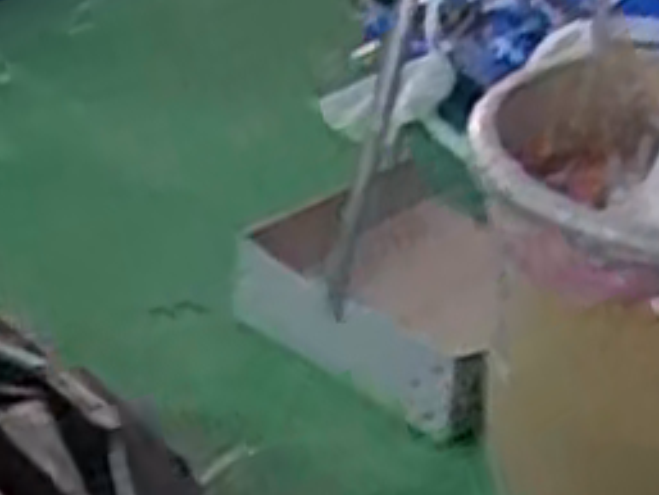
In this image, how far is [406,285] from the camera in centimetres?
148.0

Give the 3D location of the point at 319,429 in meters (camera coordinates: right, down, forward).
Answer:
(-0.009, 0.147, 1.347)

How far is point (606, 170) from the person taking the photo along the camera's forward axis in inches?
50.80

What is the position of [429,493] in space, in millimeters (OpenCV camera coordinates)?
(77, 192, 1311)

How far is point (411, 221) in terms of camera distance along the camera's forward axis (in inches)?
60.15

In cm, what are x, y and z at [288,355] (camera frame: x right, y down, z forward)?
(-3.5, 9.0, 139.0)

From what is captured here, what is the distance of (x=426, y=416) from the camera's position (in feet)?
4.564

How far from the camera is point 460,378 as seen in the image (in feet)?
4.415

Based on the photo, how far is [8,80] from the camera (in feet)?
6.317

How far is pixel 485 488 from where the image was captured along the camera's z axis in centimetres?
131.4

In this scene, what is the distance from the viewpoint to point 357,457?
52.61 inches

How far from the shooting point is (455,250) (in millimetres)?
1522
